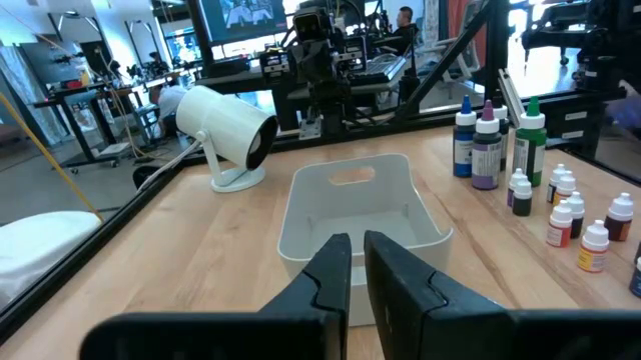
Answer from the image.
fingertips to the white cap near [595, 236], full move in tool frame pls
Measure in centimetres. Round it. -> right: 22 cm, down: 8 cm, forward: 15 cm
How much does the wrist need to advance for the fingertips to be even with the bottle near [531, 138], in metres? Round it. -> roughly 0.30 m
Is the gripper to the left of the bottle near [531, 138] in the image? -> yes
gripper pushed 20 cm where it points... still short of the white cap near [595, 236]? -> no
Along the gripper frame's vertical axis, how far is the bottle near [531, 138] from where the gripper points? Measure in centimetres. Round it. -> down: 3 cm
